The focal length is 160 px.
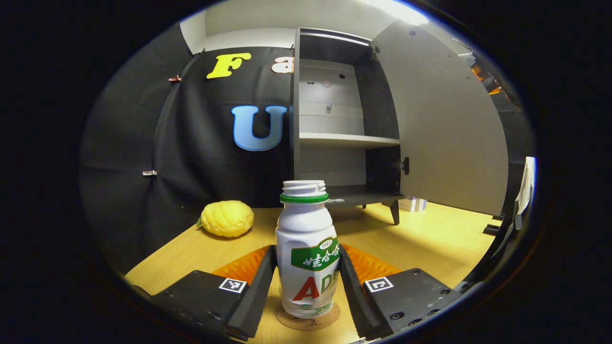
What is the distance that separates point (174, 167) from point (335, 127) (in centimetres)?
92.3

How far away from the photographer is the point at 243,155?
2.510ft

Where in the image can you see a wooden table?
(431, 239)

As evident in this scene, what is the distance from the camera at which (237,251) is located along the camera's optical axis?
1.123 feet

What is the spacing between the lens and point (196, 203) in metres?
0.710

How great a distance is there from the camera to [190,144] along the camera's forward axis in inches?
26.78

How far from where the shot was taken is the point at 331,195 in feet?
1.626

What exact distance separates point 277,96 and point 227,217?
2.591ft

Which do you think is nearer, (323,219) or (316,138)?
(323,219)

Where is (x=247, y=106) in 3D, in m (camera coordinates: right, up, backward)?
(-0.326, 0.439, -0.759)

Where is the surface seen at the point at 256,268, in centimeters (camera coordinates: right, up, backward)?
(-3.7, -8.3, -9.2)

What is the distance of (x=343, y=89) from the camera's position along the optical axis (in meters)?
0.682

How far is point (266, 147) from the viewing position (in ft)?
2.606

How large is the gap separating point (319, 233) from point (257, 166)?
735mm

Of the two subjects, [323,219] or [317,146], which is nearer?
[323,219]

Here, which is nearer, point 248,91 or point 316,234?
point 316,234

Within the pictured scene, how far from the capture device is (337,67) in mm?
671

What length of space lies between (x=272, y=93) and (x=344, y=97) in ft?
1.409
